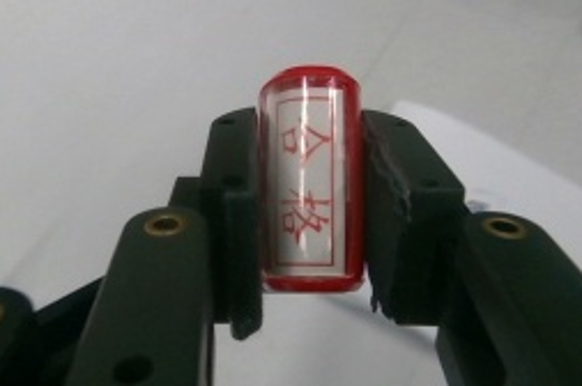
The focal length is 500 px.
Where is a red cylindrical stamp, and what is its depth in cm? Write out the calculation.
Location: (311, 263)
Edges: (308, 67), (314, 290)
Size in the image = √((314 − 308)² + (290 − 67)²) = 223 px
True size ≈ 4.6 cm
Depth = focal length × true size ÷ size in the image = 500 × 4.6 ÷ 223 = 10.3 cm
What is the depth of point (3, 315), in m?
0.06
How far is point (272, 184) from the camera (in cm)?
10.4
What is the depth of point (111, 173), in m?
0.26
